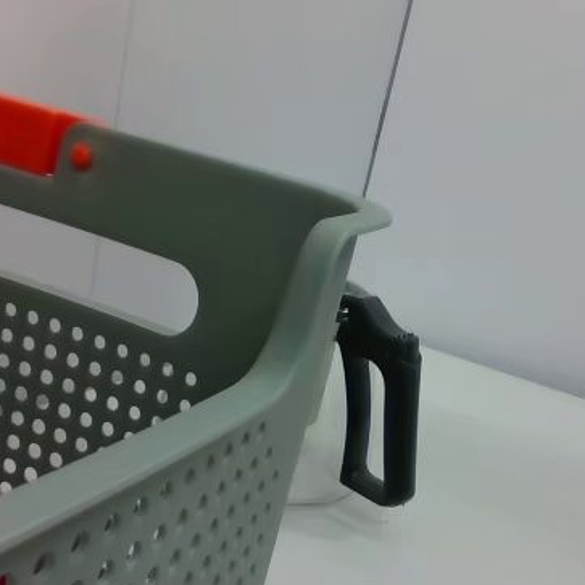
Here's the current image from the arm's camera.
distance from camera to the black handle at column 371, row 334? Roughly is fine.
About 0.49 m
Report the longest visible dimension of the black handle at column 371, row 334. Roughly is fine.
About 0.11 m
